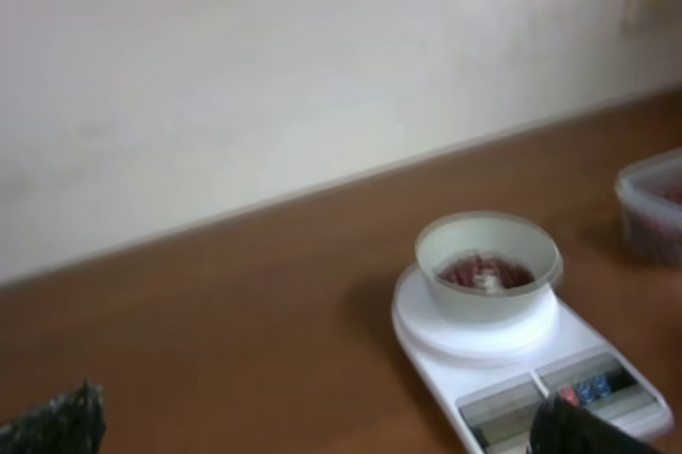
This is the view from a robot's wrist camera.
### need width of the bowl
11.9 cm.

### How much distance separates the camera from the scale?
37.8 cm.

